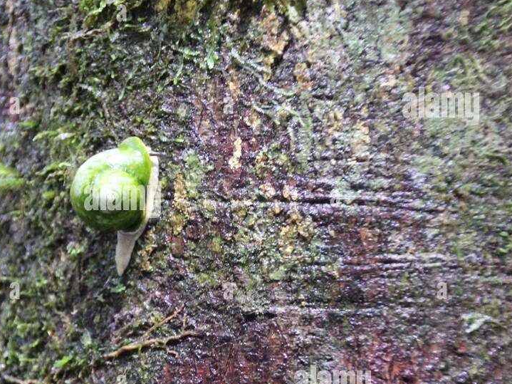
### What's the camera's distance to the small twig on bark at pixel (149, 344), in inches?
12.3

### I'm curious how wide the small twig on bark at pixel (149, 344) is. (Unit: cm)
0.3

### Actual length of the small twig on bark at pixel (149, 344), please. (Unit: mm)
33

